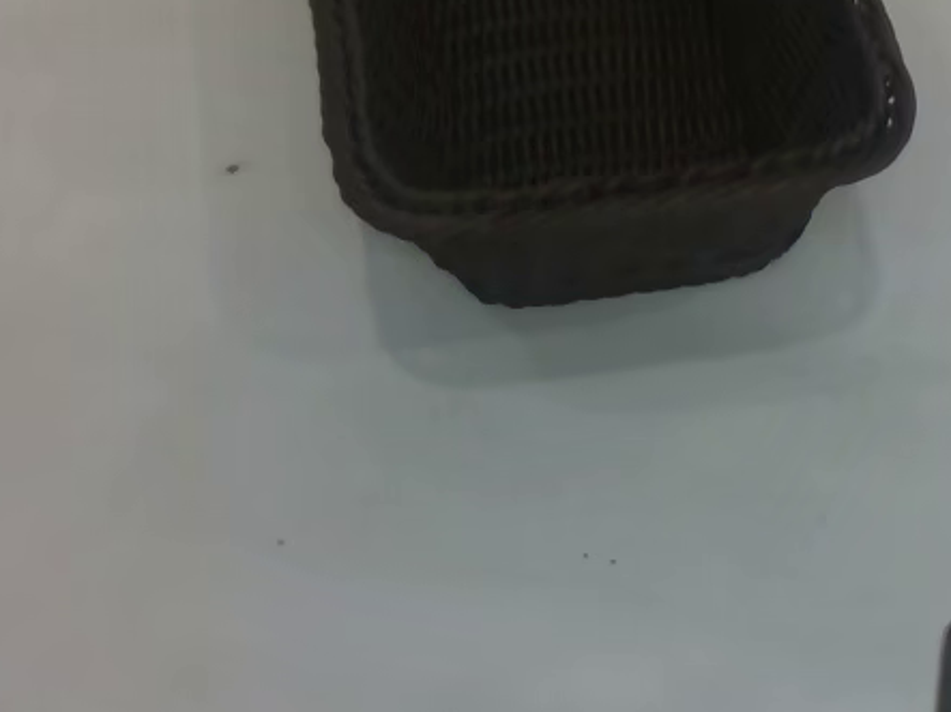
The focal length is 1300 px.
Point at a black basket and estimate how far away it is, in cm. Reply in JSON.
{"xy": [602, 221], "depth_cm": 41.6}
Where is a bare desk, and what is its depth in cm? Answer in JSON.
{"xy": [580, 618], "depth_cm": 45.5}
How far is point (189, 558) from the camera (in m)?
0.463
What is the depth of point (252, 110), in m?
0.564
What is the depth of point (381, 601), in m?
0.457
